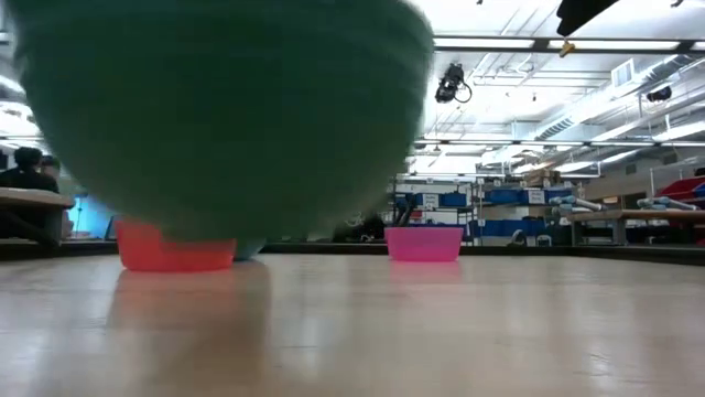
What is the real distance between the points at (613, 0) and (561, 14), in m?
0.064
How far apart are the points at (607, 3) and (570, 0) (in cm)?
5.5
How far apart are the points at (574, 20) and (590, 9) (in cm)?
1.5
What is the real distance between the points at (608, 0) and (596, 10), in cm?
1.2
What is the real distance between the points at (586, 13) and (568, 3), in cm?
4.5
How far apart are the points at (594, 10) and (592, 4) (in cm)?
0.6
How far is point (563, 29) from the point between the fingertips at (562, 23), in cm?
1.8
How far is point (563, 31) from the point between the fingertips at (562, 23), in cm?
1.8
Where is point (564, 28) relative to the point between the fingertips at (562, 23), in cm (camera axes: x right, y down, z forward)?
1.0, -0.3, 1.4
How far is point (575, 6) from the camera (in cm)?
29.5
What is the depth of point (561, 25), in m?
0.336
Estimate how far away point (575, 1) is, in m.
0.294
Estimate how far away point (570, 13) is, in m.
0.298
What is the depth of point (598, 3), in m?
0.323
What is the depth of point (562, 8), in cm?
30.1
